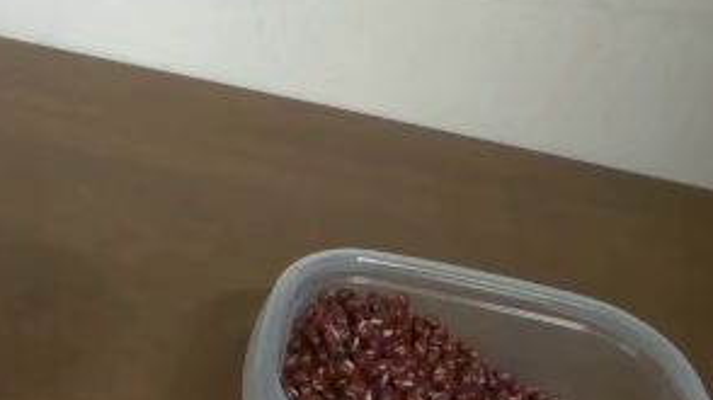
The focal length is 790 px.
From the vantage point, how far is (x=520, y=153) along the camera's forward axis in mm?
620

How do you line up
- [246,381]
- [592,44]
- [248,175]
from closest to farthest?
[246,381] → [248,175] → [592,44]

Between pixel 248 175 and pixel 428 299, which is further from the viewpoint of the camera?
pixel 248 175

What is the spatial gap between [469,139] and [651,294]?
197 millimetres

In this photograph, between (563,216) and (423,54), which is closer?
(563,216)

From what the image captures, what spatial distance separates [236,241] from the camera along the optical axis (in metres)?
0.436

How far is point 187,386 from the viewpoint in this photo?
33.7 cm

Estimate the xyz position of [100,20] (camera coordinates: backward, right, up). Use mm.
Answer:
(-602, -200, 140)

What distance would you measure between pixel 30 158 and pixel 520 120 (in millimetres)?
361

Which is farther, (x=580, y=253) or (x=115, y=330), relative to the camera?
(x=580, y=253)

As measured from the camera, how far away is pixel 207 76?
2.029 ft

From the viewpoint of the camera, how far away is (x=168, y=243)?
420 mm

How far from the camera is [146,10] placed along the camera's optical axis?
596 millimetres

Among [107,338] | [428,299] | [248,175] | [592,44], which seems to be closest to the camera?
[428,299]

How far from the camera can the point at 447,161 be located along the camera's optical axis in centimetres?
58.3

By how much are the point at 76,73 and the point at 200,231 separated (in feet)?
0.719

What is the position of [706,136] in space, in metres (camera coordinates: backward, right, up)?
(-0.618, 0.269, 0.049)

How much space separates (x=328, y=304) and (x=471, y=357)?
0.197ft

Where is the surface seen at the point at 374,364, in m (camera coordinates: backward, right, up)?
(-0.281, 0.006, -0.058)

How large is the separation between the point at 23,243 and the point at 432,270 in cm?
21.3

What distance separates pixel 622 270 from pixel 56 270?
1.099ft

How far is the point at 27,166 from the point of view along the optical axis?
457mm

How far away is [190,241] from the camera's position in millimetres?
427
